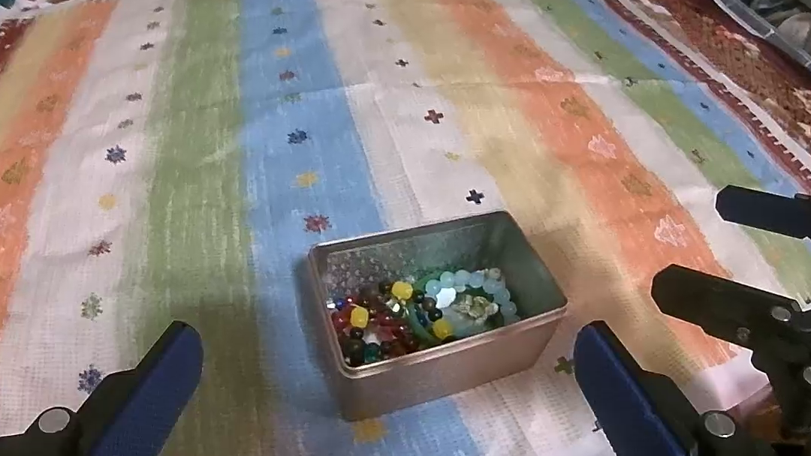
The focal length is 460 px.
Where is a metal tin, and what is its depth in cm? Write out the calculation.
Position in the image: (489, 237)
Endpoints: (413, 228), (461, 390)
Span in pixels = sqrt((461 - 413)^2 + (390 - 228)^2) = 169 px
Actual span: about 11.0 cm
Distance = focal length * actual span / span in pixels = 460 * 11.0 / 169 = 29.9 cm
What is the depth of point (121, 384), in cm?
7.9
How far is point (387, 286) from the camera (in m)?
0.321
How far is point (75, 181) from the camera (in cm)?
37.6
